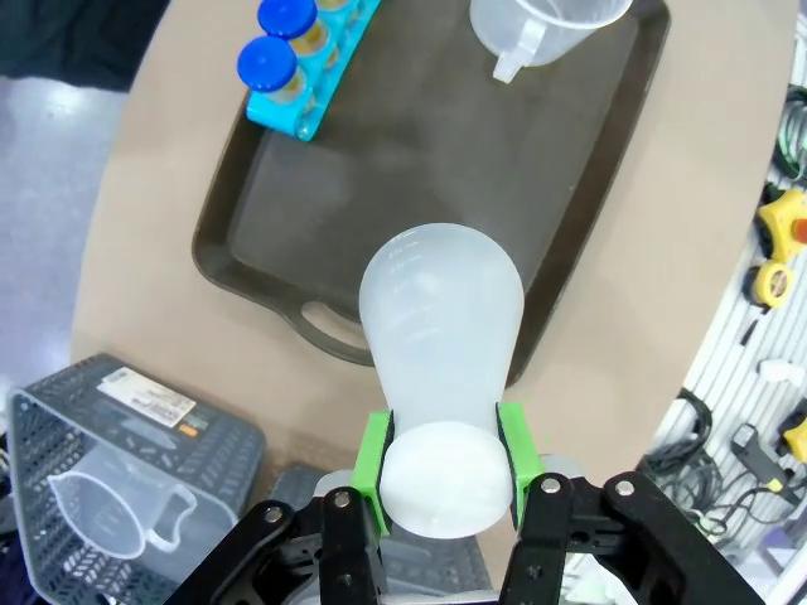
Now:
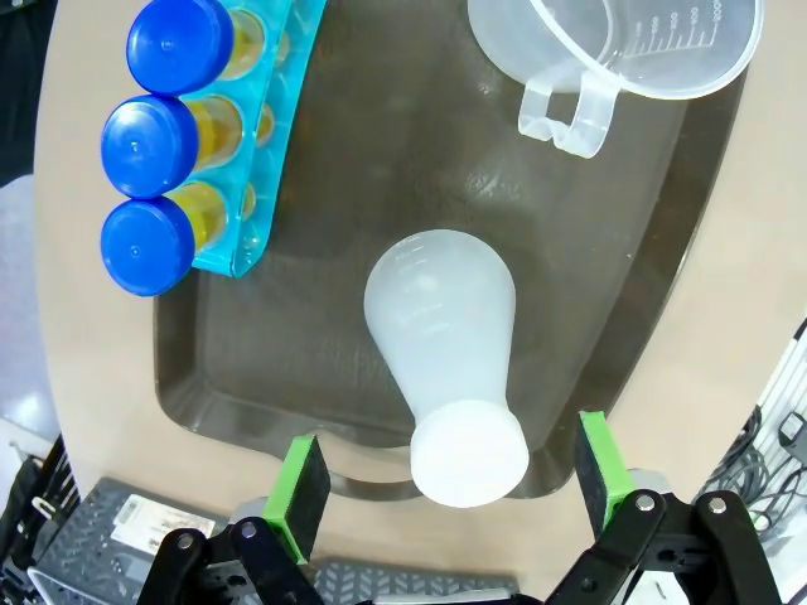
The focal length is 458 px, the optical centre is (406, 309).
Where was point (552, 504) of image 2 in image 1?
hidden
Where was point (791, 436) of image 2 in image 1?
[743, 444]
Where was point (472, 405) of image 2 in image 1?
moved
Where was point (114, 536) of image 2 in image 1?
[100, 388]
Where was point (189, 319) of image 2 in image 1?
[237, 188]
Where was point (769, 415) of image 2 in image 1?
[721, 422]
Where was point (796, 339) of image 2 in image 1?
[742, 344]
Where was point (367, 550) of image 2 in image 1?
[332, 458]
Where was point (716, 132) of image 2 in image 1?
[634, 100]
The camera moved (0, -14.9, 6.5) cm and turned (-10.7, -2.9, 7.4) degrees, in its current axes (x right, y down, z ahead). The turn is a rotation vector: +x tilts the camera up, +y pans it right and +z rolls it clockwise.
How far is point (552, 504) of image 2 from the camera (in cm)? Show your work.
Match in image 1: hidden, so can't triangulate
Estimated depth: about 35.2 cm
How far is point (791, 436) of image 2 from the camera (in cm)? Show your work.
Match in image 1: (743, 444)
Lens distortion: too large to triangulate
Estimated depth: about 47.2 cm
